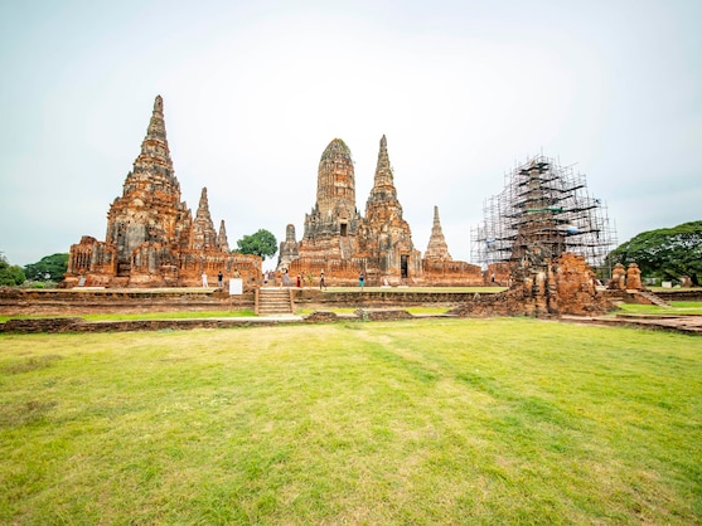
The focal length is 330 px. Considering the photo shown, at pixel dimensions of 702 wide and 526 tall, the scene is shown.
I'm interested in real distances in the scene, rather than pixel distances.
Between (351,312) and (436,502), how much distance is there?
1204 centimetres

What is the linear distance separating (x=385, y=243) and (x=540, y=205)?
17.7 m

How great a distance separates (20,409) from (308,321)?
799 cm

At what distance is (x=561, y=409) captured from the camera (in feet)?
11.5

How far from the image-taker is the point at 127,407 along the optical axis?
11.9 ft

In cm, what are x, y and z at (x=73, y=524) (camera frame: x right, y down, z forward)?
(-163, 154, 196)

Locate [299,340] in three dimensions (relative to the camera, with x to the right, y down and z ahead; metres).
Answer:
(-1.20, 1.80, 7.72)

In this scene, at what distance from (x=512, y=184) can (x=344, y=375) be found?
37226 mm

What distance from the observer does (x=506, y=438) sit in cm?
295

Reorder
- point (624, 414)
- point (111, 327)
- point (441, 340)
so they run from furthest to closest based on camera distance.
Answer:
point (111, 327) → point (441, 340) → point (624, 414)

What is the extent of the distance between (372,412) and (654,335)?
842 cm

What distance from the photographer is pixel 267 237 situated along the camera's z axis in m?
65.2

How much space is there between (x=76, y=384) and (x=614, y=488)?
5780 mm

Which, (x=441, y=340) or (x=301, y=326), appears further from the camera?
(x=301, y=326)

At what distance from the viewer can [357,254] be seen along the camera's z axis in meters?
28.0

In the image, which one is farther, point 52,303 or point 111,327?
point 52,303

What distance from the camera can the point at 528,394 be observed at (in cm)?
396

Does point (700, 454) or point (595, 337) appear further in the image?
point (595, 337)

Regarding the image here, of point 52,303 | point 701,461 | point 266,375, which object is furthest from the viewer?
point 52,303

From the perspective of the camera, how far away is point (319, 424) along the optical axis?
321cm

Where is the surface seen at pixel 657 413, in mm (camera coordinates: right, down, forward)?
(3068, 1511, 3354)

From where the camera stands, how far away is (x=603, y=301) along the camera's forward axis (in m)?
14.0

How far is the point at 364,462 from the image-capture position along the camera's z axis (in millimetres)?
2591
